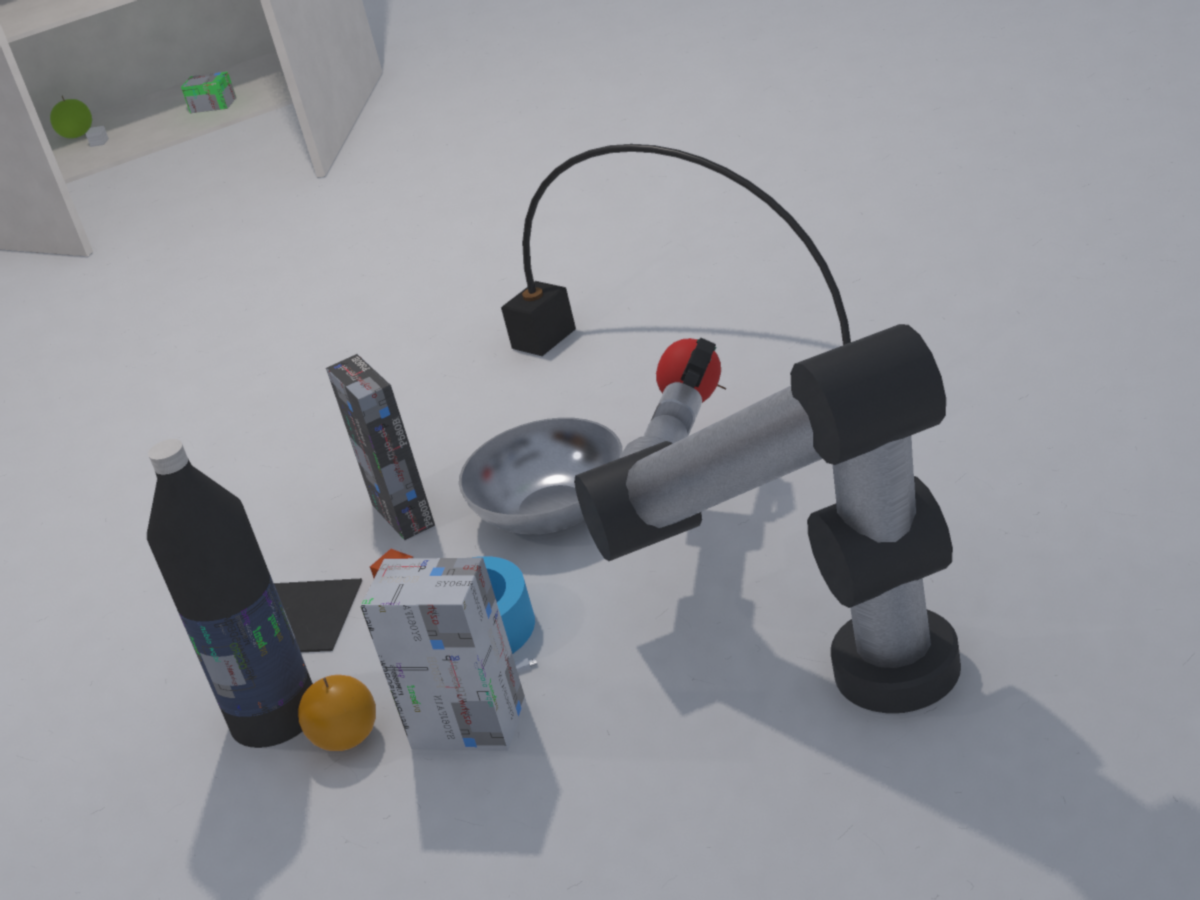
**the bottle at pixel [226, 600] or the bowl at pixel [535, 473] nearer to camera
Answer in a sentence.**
The bottle is nearer the lens.

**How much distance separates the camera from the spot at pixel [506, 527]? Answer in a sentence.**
I'd say 1.77 metres.

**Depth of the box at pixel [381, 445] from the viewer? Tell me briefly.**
Estimated at 1.79 metres.

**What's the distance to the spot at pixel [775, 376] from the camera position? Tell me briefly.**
Roughly 1.97 metres.

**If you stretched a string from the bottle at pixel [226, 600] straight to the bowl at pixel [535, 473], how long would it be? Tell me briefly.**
Approximately 0.46 metres.

